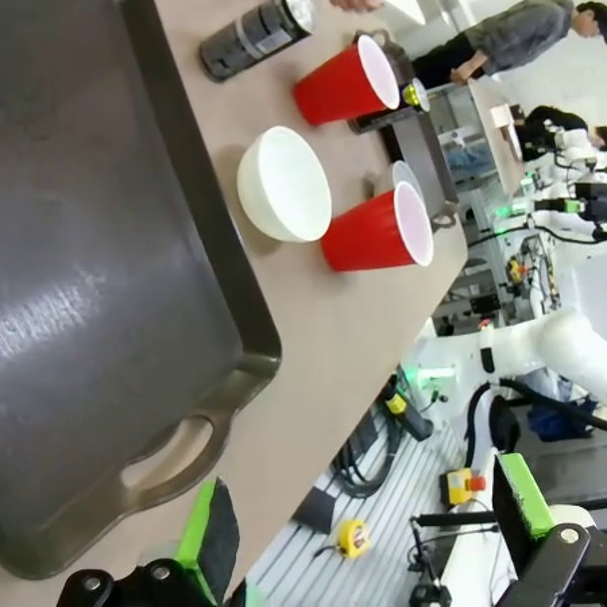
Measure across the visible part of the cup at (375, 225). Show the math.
Actual size ~ 7.8 cm
Opposite edges: (374, 199), (379, 267)
Size in the image = sqrt((379 - 374)**2 + (267 - 199)**2) = 68 px
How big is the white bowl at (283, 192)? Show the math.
Actual size ~ 10.4 cm
Opposite edges: (257, 138), (309, 240)
Size in the image = sqrt((309 - 257)**2 + (240 - 138)**2) = 114 px
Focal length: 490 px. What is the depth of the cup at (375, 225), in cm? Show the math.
Distance = focal length * actual size / size in the image = 490 * 7.8 / 68 = 56.2 cm
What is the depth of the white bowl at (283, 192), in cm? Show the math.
Distance = focal length * actual size / size in the image = 490 * 10.4 / 114 = 44.7 cm
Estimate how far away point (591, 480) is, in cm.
360.4
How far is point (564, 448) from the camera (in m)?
3.93
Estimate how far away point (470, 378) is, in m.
1.07
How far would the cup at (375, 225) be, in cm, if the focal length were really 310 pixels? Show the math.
Distance = focal length * actual size / size in the image = 310 * 7.8 / 68 = 35.6 cm
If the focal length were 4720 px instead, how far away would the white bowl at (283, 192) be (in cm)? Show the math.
Distance = focal length * actual size / size in the image = 4720 * 10.4 / 114 = 430.6 cm
